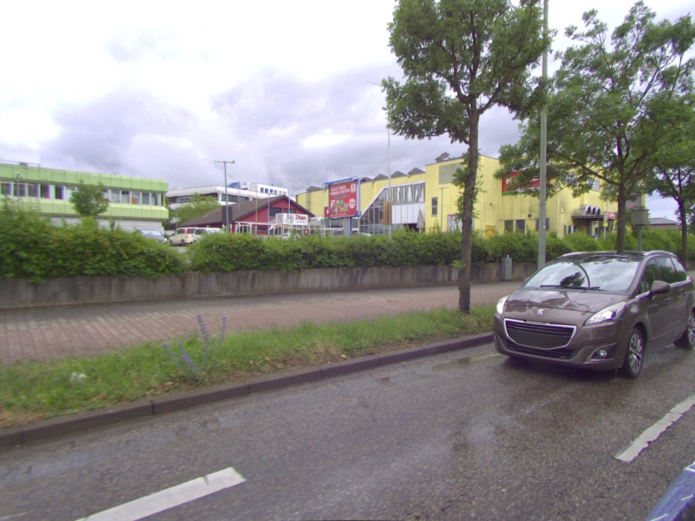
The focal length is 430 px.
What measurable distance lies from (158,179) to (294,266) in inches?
1847

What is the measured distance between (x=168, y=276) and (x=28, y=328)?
3.86m

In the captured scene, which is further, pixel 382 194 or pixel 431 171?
pixel 382 194

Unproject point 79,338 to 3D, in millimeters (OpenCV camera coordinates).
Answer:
(-3996, 1117, 6505)

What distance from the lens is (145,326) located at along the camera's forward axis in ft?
24.4

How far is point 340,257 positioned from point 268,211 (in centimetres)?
4163

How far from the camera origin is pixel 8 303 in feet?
28.8

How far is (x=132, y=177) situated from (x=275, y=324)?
167 feet

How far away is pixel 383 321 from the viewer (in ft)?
24.4

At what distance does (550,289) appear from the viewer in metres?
6.07

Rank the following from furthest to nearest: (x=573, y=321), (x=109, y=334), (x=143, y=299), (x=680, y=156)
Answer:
(x=680, y=156)
(x=143, y=299)
(x=109, y=334)
(x=573, y=321)

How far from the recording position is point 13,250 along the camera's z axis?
8756mm

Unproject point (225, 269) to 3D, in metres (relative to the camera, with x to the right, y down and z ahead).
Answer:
(-3.27, 0.23, 11.61)

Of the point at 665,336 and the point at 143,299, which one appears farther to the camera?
the point at 143,299

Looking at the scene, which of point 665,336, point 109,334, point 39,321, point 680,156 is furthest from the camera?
point 680,156

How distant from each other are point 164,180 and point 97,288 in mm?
48370

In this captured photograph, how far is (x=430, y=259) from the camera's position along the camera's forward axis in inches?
661

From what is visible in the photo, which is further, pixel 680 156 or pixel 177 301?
pixel 680 156

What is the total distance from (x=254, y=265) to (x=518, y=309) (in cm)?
795

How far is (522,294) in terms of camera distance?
6.23 meters

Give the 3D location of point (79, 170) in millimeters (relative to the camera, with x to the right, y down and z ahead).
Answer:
(-29813, -9602, 48342)

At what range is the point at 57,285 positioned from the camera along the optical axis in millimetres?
9295

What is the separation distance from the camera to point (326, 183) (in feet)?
118
